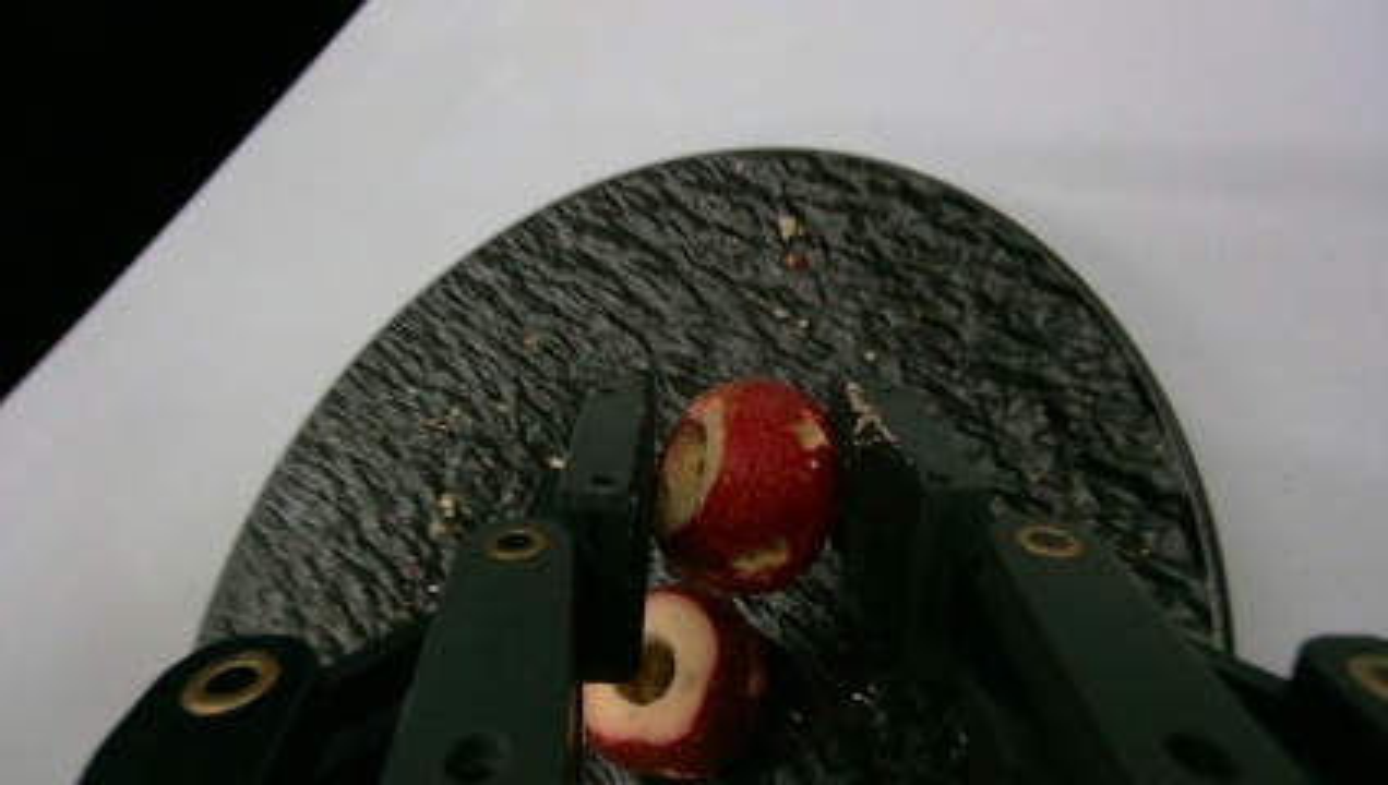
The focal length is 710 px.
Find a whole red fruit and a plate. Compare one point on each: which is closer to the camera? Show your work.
Whole red fruit: pixel (754, 492), depth ≈ 8.7 cm
Plate: pixel (983, 328), depth ≈ 12.4 cm
Comparison: 8.7 < 12.4
Closer to the camera: whole red fruit
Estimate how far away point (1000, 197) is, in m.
0.16
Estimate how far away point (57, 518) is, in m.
0.29
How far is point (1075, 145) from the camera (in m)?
0.16
